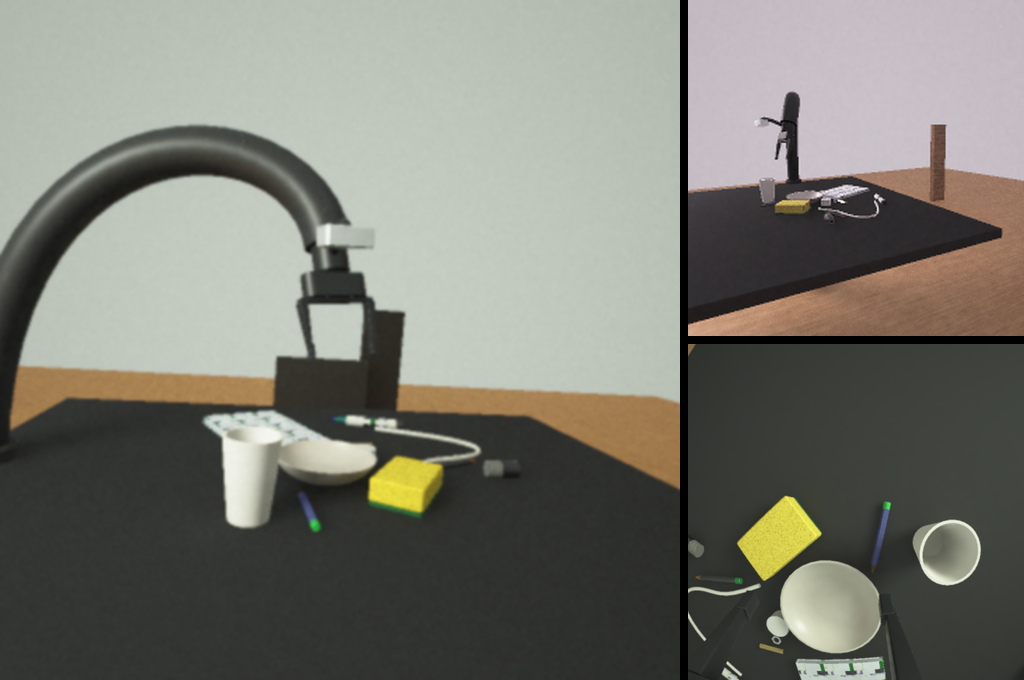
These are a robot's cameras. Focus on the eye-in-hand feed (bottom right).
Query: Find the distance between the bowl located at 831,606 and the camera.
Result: 31.7 cm.
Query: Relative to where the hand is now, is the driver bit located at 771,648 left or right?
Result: Should be left.
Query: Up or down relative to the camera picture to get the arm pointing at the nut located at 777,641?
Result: Down from the camera's view.
